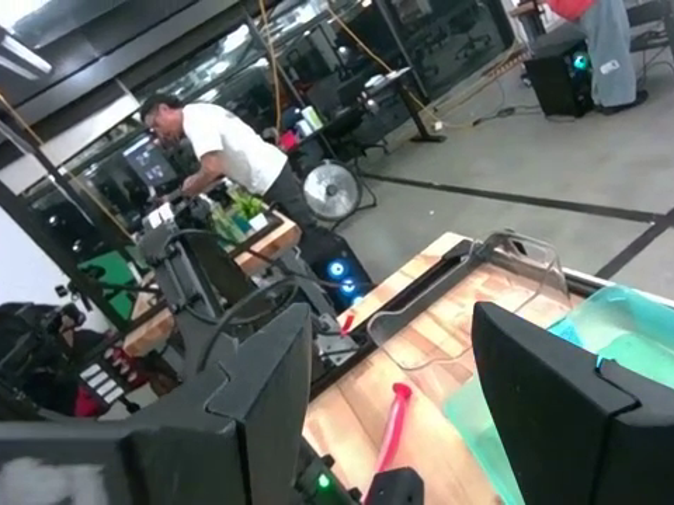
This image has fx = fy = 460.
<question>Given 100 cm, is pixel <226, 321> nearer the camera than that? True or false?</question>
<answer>true</answer>
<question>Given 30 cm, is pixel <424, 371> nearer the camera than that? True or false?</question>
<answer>false</answer>
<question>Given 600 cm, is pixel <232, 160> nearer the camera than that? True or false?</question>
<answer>true</answer>
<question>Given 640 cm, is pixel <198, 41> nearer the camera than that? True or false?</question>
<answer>true</answer>
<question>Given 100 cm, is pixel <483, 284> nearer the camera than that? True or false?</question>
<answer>true</answer>
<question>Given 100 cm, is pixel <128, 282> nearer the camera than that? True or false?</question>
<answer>false</answer>
